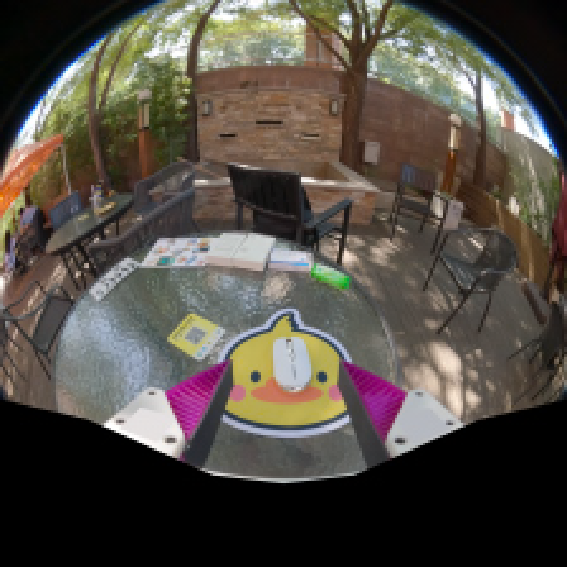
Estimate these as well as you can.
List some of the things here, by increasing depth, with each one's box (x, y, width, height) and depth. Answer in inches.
- yellow duck mouse pad: [220, 309, 129, 129]; 11.5 in
- white computer mouse: [273, 337, 38, 55]; 12.4 in
- yellow QR code card: [167, 314, 58, 45]; 15.0 in
- green package: [311, 263, 38, 26]; 19.6 in
- open book: [208, 233, 68, 38]; 21.8 in
- sticker sheet: [142, 238, 71, 30]; 23.2 in
- black outdoor chair: [89, 190, 111, 86]; 33.8 in
- black outdoor chair: [228, 165, 124, 98]; 39.2 in
- black outdoor chair: [134, 162, 61, 56]; 79.1 in
- black outdoor chair: [390, 165, 61, 88]; 126.7 in

